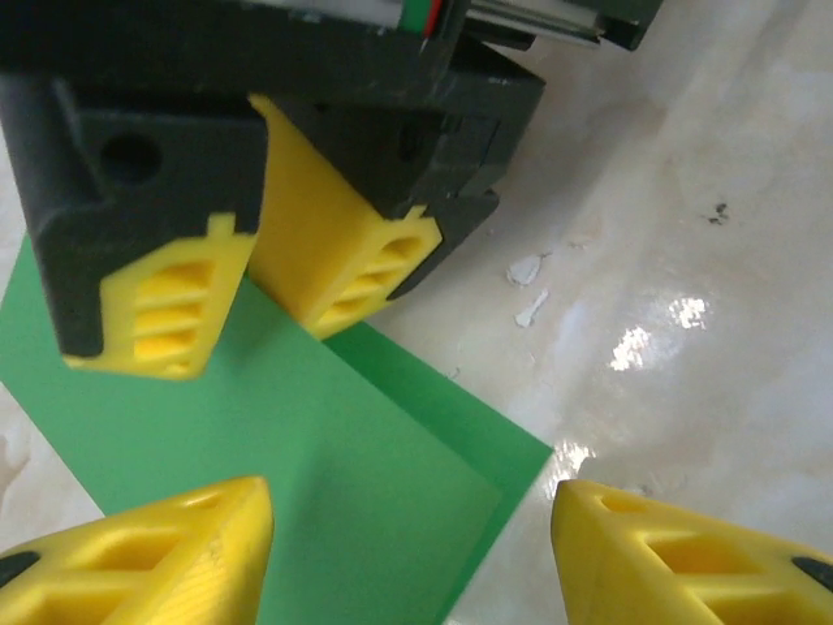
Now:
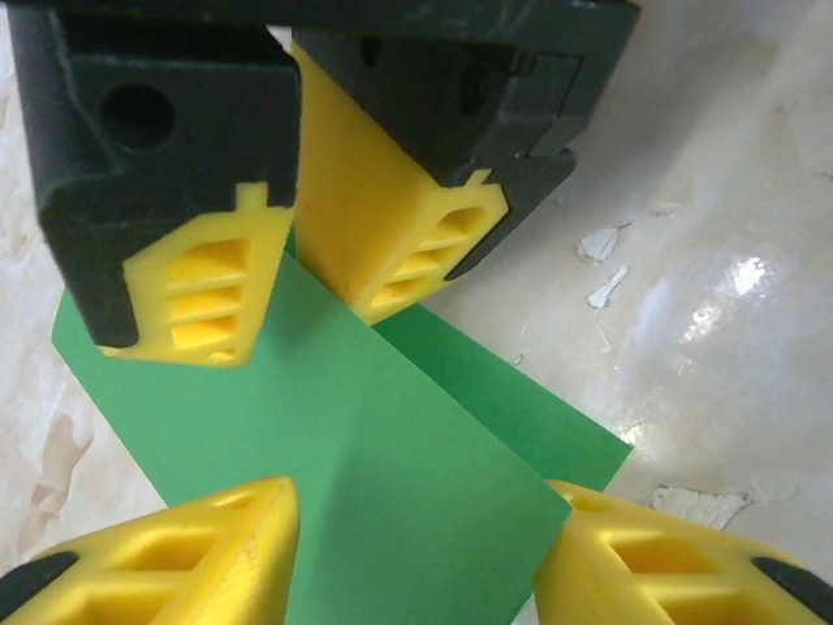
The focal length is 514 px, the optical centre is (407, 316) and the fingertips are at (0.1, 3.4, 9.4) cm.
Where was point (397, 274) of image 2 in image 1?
[344, 293]
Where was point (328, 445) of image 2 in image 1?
[280, 451]
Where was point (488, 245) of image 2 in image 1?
[425, 269]
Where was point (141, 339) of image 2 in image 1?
[105, 350]
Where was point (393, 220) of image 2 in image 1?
[341, 246]
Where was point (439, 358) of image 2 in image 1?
[384, 371]
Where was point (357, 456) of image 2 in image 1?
[308, 459]
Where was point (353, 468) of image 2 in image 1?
[304, 470]
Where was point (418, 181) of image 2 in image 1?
[364, 214]
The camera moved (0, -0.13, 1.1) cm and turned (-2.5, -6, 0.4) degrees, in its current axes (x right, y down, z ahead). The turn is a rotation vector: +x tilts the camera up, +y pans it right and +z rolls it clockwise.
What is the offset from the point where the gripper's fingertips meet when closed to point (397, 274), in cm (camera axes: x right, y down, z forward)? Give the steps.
Same point in image 1: (344, 293)
Lens distortion: small
With the camera's turn undone = (344, 293) rotated by (2.5, 6, -0.4) degrees = (398, 271)
Parallax in y = 271 - 274 = -3 px, too small to triangulate
Depth ~ 9.3 cm
Right of the camera = (x - centre x) * depth / focal length = (397 - 407) * 9.3 / 514 = -0.2 cm
Down from the camera = (y - centre y) * depth / focal length = (274 - 316) * 9.3 / 514 = -0.8 cm
Offset = (right, down, depth) - fingertips = (-0.2, -0.8, 9.3) - (0.1, 3.4, 9.4) = (-0.3, -4.2, -0.1) cm
Would closing now pinch that exact spot? no
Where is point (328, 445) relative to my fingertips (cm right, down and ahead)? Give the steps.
Same point in image 1: (280, 451)
Lens distortion: small
With the camera's turn undone = (280, 451) rotated by (2.5, 6, -0.4) degrees = (338, 426)
Parallax in y = 426 - 445 = -19 px
Pixels from centre = 426 - 316 = 110 px
Depth = (focal length * move down - pixels from centre * move ahead) / parallax = (514 * (-0.13) - 110 * 1.1) / (-19) = (-66.82 - 121) / (-19) = -187.82 / (-19) = 9.9 cm
Right of the camera = (x - centre x) * depth / focal length = (328 - 407) * 9.9 / 514 = -1.5 cm
Down from the camera = (y - centre y) * depth / focal length = (445 - 316) * 9.9 / 514 = 2.5 cm
Offset = (right, down, depth) - fingertips = (-1.5, 2.5, 9.9) - (0.1, 3.4, 9.4) = (-1.6, -0.9, 0.5) cm
Would closing now pinch that exact spot? maybe
